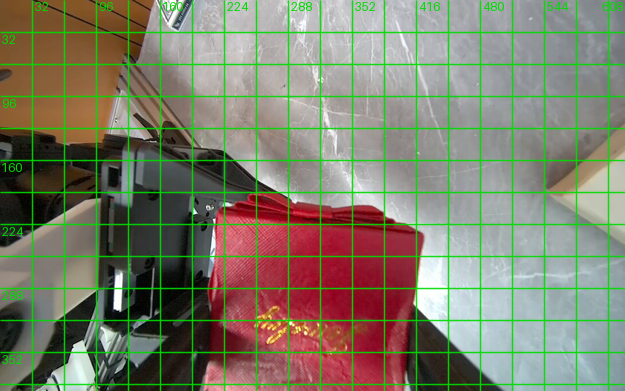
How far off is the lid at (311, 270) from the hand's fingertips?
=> 2.3 centimetres
